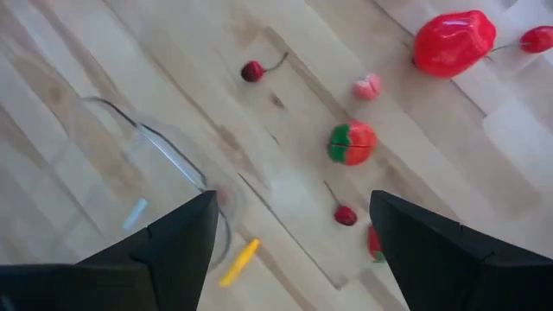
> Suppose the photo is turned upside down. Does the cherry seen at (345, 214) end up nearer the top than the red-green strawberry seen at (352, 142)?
yes
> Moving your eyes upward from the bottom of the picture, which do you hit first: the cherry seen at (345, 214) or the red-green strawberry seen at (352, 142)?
the cherry
